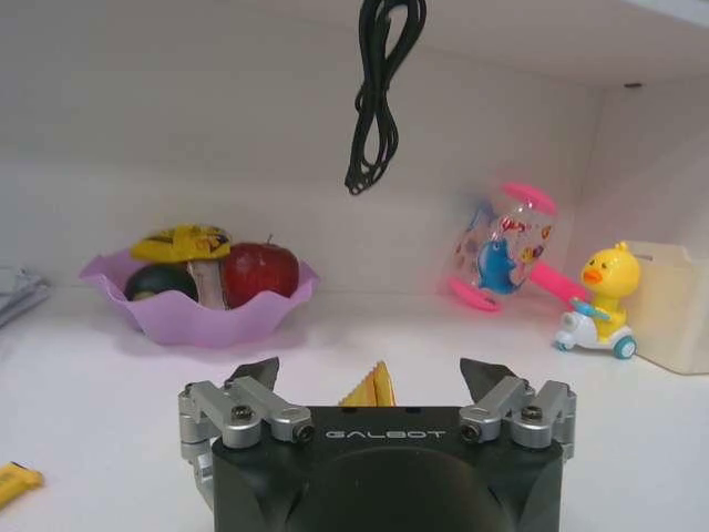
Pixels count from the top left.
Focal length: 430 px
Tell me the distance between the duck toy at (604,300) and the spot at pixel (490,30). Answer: 313 mm
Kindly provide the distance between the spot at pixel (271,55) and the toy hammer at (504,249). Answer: 361 mm
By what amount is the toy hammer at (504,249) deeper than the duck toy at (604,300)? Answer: 79 mm
